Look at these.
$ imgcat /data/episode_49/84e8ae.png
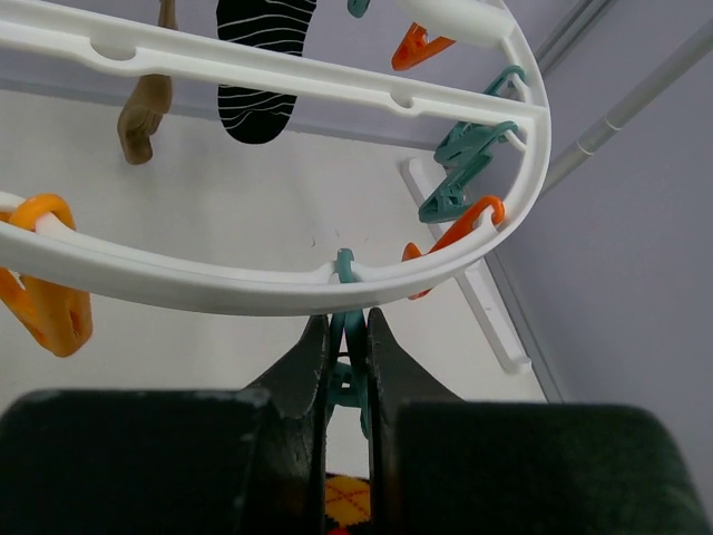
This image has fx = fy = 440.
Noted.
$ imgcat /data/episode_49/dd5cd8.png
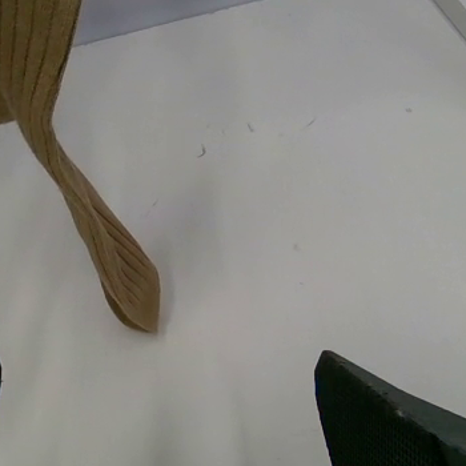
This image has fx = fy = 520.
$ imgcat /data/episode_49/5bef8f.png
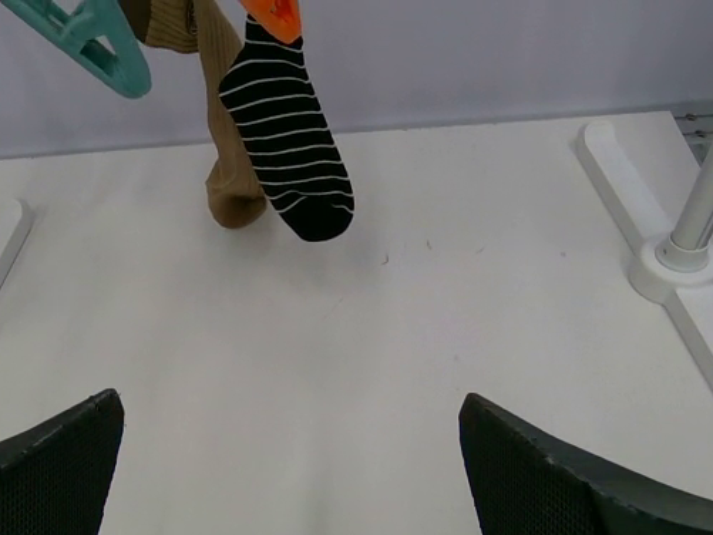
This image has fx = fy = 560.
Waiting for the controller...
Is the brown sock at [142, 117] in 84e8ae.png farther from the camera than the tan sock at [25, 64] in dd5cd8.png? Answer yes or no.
Yes
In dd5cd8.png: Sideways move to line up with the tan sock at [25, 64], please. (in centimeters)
4 cm to the left
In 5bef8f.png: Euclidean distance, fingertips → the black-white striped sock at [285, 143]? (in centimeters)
~25 cm
